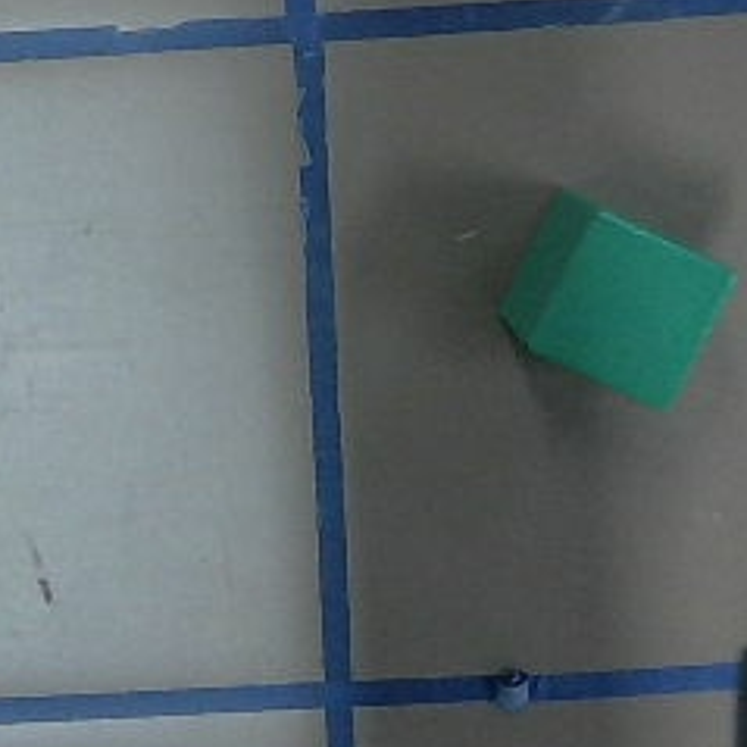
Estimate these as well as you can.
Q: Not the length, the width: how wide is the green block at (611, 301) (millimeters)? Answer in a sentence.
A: Side to side, the width of the green block at (611, 301) is about 61 mm.
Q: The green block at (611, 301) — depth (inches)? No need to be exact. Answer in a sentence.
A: The green block at (611, 301) appears at a camera distance of 18 in.
